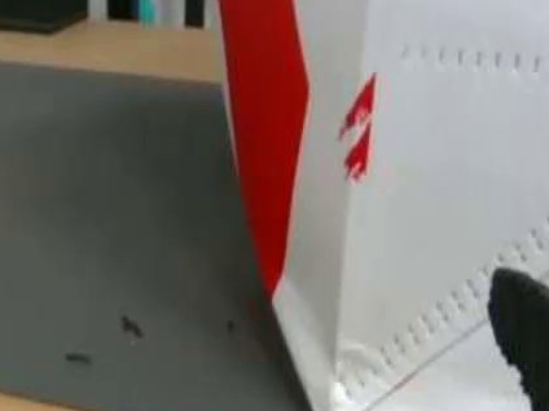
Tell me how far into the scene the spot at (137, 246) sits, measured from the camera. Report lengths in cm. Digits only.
33.2
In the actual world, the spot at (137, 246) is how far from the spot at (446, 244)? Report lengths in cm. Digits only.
17.4
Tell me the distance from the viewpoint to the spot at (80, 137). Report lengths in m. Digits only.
0.454
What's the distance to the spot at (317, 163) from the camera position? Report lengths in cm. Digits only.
21.6
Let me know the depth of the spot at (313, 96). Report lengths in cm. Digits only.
21.3
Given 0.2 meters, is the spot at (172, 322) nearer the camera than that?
no
